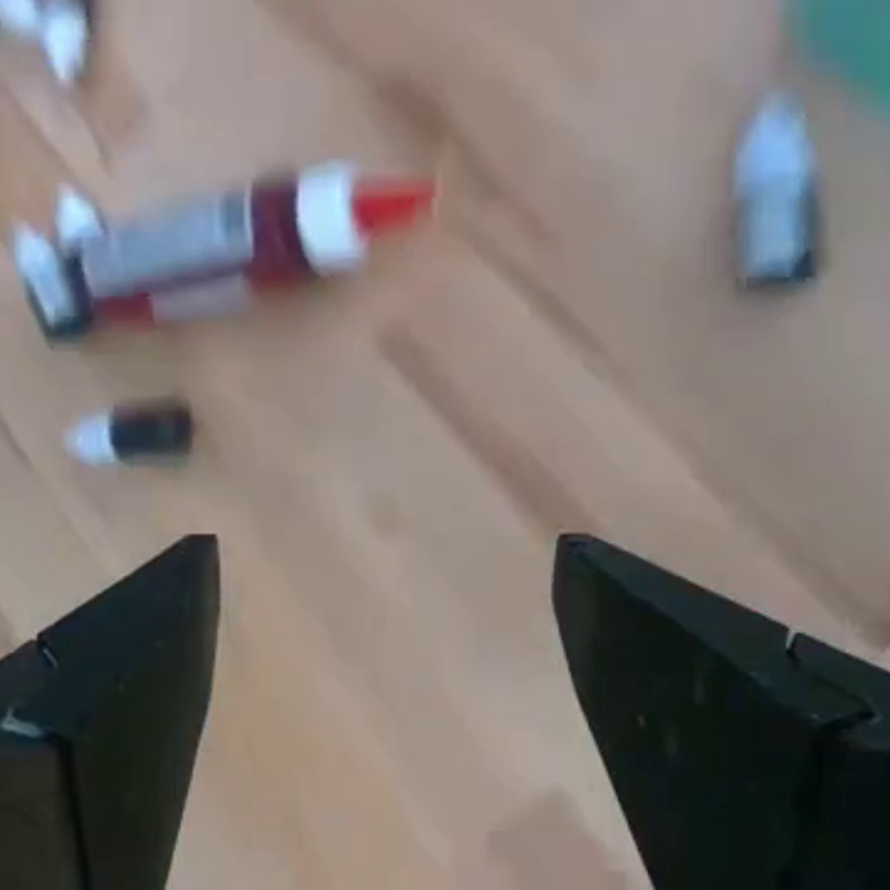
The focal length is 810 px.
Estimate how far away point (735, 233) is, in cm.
21.8
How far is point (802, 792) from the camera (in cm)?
6.3
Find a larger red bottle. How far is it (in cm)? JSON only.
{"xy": [186, 263], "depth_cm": 25.3}
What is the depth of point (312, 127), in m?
0.276
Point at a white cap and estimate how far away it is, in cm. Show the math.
Location: (327, 226)
Edges: (322, 166), (336, 269)
Apparent size = sqrt((336 - 322)^2 + (269 - 166)^2) = 104 px
True size: about 3.1 cm
Distance = focal length * true size / apparent size = 810 * 3.1 / 104 = 24.1 cm
